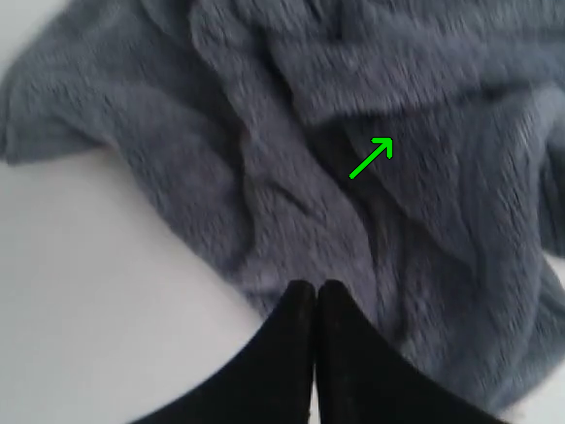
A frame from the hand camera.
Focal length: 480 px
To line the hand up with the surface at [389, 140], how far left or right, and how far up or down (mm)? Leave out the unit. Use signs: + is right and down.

+28, -36

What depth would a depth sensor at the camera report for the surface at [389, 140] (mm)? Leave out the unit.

174

